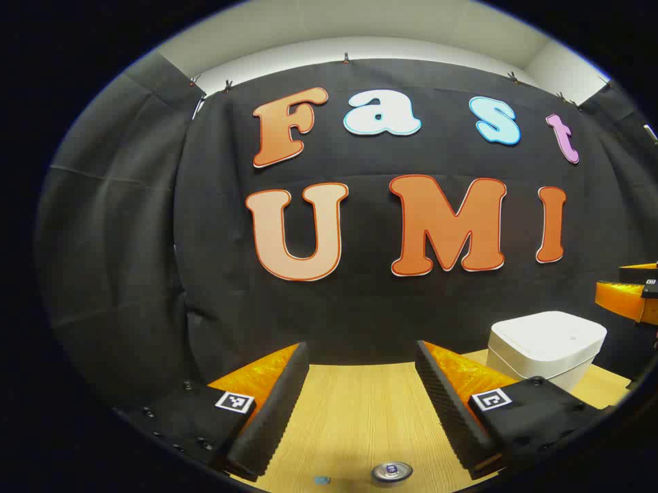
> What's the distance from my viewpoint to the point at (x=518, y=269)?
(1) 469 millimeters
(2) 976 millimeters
(1)
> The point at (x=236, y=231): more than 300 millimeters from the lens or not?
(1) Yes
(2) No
(1)
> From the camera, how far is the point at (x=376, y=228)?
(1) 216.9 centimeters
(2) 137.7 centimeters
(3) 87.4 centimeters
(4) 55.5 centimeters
(4)
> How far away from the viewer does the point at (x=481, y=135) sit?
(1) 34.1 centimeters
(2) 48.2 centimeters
(2)
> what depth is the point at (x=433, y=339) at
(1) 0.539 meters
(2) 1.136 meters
(1)
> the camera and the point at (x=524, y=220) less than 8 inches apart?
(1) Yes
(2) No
(2)
